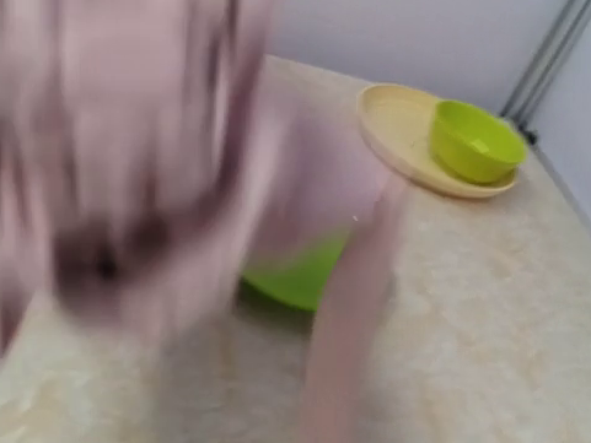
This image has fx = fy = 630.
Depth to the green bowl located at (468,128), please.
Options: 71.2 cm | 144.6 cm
71.2 cm
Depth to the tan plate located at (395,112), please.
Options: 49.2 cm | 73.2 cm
73.2 cm
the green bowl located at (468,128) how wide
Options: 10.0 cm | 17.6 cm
10.0 cm
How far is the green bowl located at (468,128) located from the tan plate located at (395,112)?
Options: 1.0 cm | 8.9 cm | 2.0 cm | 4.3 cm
8.9 cm
